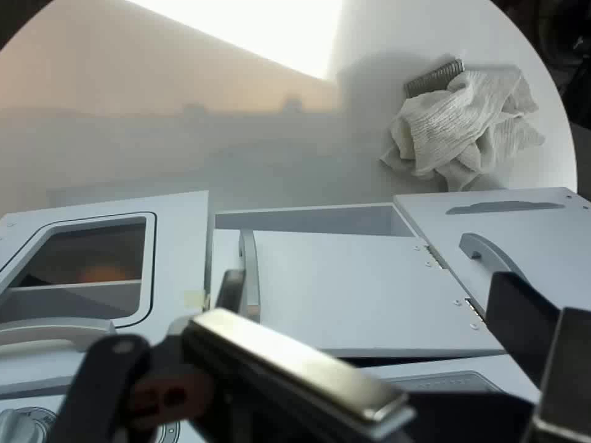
What is the distance between the camera and pixel [12, 189]? Measure in m.
I'd say 0.585 m.

the depth at pixel [495, 128]? Measure in m.
I'd say 0.617 m.

please estimate depth for the crumpled cloth
Measure in m.
Around 0.582 m.

